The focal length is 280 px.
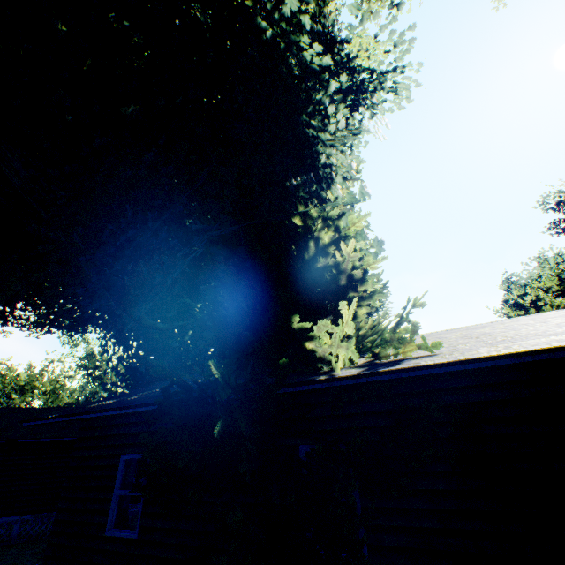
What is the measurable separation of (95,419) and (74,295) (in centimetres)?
722

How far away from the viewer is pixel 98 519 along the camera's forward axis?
6.79m

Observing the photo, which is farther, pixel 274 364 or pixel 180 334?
pixel 180 334

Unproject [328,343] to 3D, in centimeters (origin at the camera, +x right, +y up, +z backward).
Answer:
(84, -111, -510)

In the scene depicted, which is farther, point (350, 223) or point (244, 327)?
point (350, 223)

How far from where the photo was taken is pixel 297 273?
6.29 metres

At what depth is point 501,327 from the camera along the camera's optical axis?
6.88 meters

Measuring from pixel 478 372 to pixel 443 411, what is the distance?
0.88m

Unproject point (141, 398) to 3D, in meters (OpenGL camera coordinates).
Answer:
(-3.54, -2.92, -7.11)

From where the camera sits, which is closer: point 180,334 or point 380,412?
point 380,412

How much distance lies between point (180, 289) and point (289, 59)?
26.3ft

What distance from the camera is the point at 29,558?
1162 cm

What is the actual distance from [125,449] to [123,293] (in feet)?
14.1

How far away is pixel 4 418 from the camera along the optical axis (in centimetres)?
1762

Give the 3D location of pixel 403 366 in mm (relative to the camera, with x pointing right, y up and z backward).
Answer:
(1758, -1230, -4121)

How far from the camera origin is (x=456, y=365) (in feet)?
12.7

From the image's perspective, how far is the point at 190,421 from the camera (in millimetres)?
5000

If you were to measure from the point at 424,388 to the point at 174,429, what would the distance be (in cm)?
459

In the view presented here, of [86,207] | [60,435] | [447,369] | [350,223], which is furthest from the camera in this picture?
[60,435]

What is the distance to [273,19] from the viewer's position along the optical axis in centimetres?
546

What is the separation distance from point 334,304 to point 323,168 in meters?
4.41

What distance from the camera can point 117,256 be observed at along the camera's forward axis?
6555mm

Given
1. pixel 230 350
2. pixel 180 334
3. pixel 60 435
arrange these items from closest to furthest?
pixel 230 350 → pixel 180 334 → pixel 60 435
